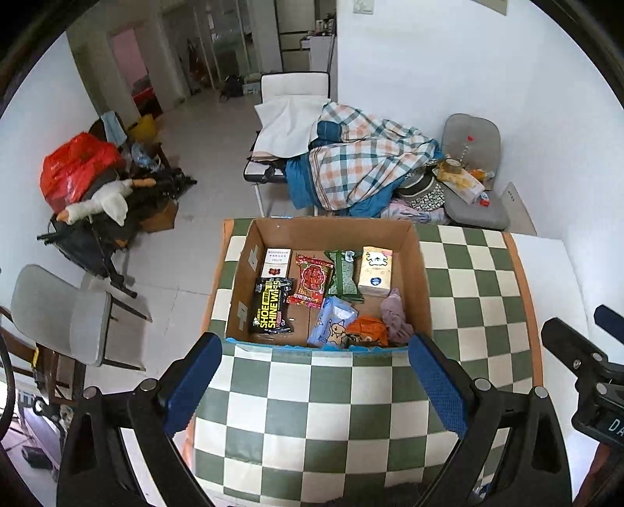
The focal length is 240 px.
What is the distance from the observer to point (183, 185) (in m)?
1.73

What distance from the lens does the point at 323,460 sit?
0.34 metres

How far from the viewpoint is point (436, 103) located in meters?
0.89

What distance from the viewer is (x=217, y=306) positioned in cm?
50.6

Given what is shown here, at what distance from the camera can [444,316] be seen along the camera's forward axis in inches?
18.32

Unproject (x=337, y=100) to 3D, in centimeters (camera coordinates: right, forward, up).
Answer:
(12.1, 101.6, 84.9)

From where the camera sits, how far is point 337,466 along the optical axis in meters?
0.33

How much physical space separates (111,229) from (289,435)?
65.33 inches

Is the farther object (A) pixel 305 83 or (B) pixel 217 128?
(B) pixel 217 128

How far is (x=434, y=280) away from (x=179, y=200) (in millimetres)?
1971

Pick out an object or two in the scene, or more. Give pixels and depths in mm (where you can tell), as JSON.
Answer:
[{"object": "plaid blanket", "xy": [362, 164], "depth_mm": 977}, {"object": "pale tiled floor", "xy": [203, 203], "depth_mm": 1698}, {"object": "checkered table", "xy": [351, 409], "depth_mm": 390}, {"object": "grey chair", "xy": [58, 316]}]

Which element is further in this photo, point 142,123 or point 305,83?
point 142,123

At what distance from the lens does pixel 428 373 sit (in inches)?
3.49

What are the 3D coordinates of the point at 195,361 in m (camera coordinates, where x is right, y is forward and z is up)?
(-0.048, 0.083, -0.039)

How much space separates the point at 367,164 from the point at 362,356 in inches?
32.89

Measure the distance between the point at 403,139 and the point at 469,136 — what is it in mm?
391

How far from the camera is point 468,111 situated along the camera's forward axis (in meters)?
0.86

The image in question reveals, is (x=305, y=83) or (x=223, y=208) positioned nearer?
(x=305, y=83)
